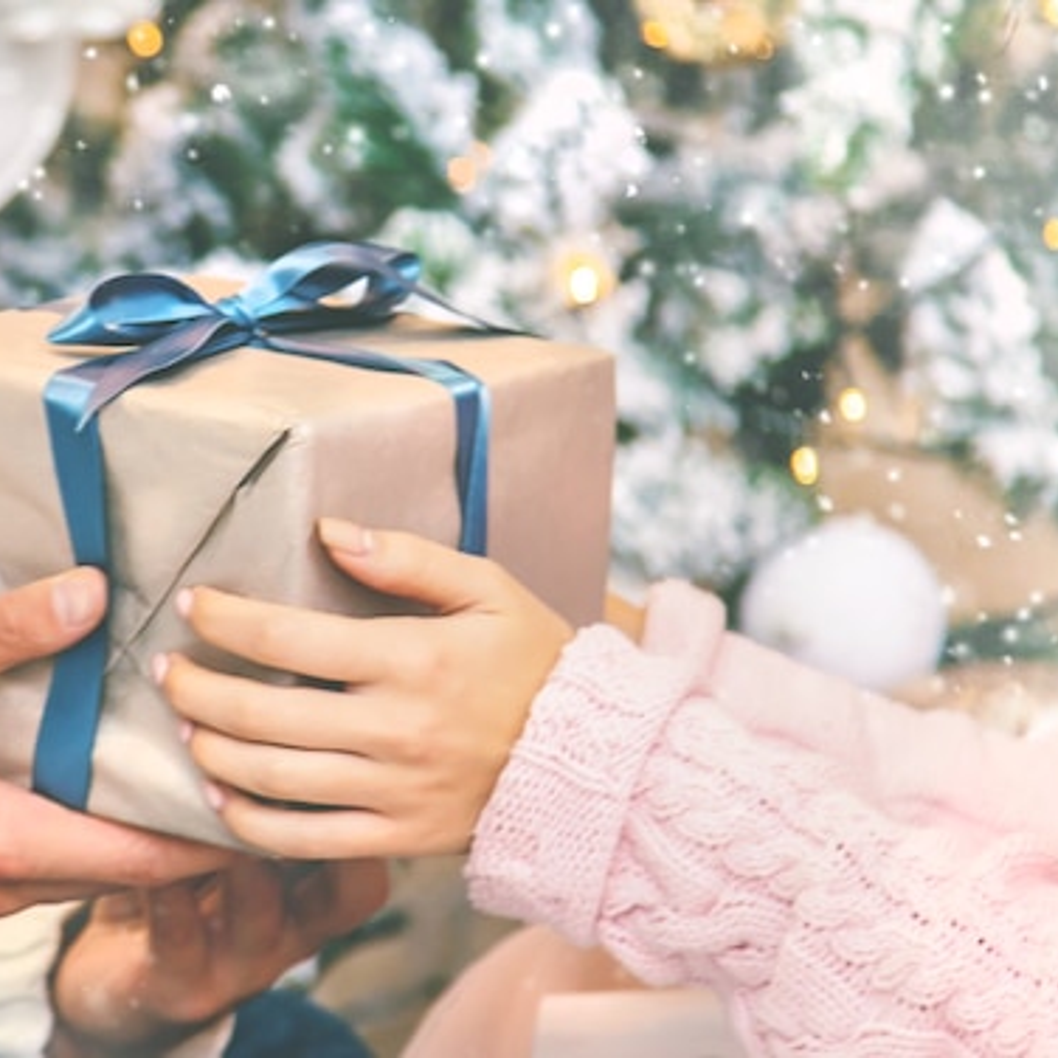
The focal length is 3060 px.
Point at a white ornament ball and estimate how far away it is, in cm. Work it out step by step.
Location: (851, 603)
Endpoints: (749, 581), (944, 626)
Apparent size = sqrt((944 - 749)**2 + (626 - 581)**2) = 200 px
Physical size ~ 9.8 cm
Depth = focal length * physical size / apparent size = 3060 * 9.8 / 200 = 149.9 cm
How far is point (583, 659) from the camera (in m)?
1.240
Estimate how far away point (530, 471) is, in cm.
128.1
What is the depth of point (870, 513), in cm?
149.5
